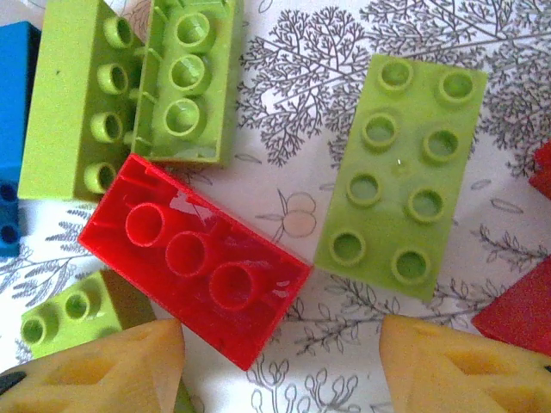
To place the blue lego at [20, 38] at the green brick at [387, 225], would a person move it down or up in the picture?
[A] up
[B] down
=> [B] down
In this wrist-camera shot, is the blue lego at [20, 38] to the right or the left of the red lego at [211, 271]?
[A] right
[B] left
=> [B] left
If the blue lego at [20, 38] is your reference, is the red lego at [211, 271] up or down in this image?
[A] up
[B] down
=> [B] down
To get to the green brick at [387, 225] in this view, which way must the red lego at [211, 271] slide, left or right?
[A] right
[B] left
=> [A] right
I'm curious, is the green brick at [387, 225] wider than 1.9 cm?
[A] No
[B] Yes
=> [B] Yes
